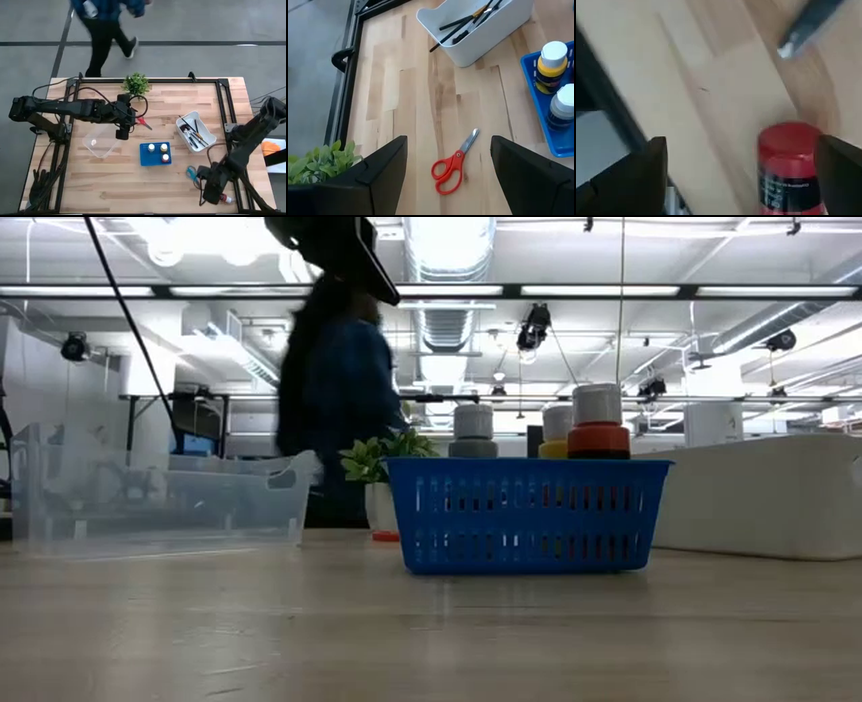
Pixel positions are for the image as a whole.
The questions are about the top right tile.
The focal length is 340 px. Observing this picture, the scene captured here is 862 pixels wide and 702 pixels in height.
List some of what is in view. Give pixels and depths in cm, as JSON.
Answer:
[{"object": "red bottle", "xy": [790, 198], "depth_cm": 16.5}]

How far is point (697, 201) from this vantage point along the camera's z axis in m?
0.234

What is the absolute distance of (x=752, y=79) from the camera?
0.590 feet

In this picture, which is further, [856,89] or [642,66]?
[642,66]

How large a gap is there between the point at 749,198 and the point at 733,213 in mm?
19

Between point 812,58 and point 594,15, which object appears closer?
point 812,58

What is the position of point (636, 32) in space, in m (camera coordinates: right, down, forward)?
(-0.047, -0.043, 0.194)

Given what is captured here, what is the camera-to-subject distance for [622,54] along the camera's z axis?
0.670 feet

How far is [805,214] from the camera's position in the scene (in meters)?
0.168

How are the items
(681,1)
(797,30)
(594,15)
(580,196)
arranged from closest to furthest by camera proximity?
(580,196), (797,30), (681,1), (594,15)

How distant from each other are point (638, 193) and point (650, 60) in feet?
0.442

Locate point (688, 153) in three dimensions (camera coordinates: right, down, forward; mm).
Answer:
(-19, 29, 219)

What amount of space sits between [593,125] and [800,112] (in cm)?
14.8

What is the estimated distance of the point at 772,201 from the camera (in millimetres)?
171

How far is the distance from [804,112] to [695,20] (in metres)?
0.074

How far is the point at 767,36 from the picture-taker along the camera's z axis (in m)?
0.167

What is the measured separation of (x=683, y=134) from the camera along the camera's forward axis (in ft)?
0.700

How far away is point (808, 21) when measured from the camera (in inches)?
5.96
